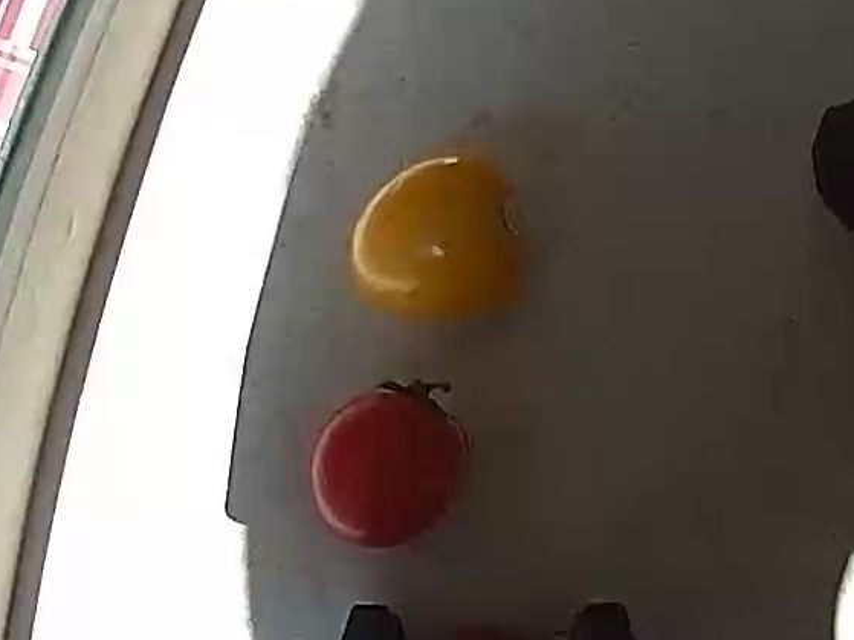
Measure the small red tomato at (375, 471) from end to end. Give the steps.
Real span ≈ 2.1 cm
Endpoints: (315, 499), (462, 431)
Apparent span = √((462 − 315)² + (499 − 431)²) = 162 px
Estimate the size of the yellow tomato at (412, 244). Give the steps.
Real span ≈ 2.2 cm
Endpoints: (350, 257), (512, 225)
Apparent span = √((512 − 350)² + (257 − 225)²) = 165 px
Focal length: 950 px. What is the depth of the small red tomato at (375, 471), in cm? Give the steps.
Depth = focal length × real span / apparent span = 950 × 2.1 / 162 = 12.3 cm
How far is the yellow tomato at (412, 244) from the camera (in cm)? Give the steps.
Depth = focal length × real span / apparent span = 950 × 2.2 / 165 = 12.7 cm
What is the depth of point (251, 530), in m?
0.13
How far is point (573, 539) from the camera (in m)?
0.13
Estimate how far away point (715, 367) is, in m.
0.14
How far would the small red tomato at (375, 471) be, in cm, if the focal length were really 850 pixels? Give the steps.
Depth = focal length × real span / apparent span = 850 × 2.1 / 162 = 11.0 cm
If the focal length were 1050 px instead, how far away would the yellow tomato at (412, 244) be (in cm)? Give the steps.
Depth = focal length × real span / apparent span = 1050 × 2.2 / 165 = 14.0 cm
